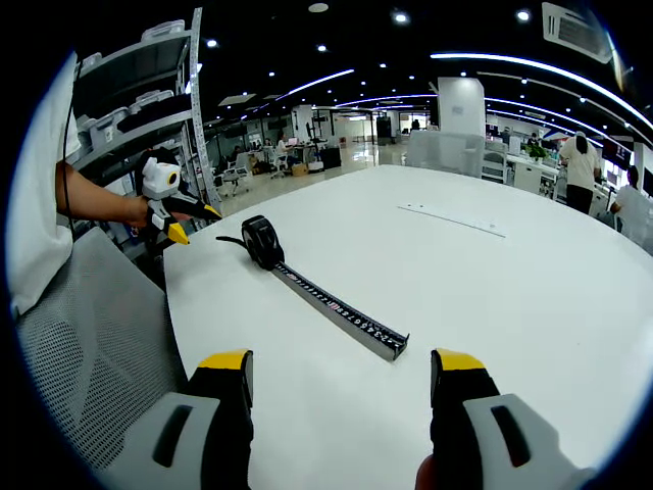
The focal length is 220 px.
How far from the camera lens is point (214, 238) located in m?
0.528

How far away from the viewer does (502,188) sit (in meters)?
0.707

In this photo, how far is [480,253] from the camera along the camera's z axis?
34.2 centimetres

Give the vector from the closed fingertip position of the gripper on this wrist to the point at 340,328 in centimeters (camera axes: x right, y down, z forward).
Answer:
(0.1, 2.9, 12.4)

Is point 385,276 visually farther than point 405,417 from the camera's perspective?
Yes

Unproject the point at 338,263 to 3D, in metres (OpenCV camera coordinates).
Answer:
(0.004, 0.020, 0.367)

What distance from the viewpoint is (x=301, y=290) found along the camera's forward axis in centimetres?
30.5

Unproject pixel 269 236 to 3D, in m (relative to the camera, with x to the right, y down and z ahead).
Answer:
(-0.111, -0.027, 0.352)

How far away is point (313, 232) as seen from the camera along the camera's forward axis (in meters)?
0.482

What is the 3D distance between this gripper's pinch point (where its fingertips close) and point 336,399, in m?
0.090

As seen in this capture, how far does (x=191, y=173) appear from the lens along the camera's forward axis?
132.6 cm

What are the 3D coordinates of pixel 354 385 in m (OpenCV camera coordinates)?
(0.018, 0.130, 0.183)

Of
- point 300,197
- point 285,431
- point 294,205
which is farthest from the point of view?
point 300,197

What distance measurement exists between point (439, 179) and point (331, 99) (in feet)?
19.718

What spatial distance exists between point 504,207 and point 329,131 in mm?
5816

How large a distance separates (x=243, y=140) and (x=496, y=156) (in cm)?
593.4

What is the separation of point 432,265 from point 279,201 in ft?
1.881

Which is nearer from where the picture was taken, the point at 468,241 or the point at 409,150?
the point at 468,241

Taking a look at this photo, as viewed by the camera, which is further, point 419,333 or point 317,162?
point 317,162

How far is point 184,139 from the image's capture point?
116.9 centimetres

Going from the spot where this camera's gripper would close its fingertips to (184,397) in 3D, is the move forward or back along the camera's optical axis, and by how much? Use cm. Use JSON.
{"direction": "back", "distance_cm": 5.2}

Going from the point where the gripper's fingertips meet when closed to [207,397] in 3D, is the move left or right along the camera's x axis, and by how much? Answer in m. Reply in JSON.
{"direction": "left", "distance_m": 0.071}

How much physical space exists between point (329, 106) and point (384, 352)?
6.643 metres

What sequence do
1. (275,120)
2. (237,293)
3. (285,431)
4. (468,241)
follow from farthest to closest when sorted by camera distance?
(275,120) > (468,241) > (237,293) > (285,431)

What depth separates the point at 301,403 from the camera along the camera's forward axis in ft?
0.556

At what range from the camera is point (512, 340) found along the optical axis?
0.182 meters

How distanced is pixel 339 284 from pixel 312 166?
15.819ft
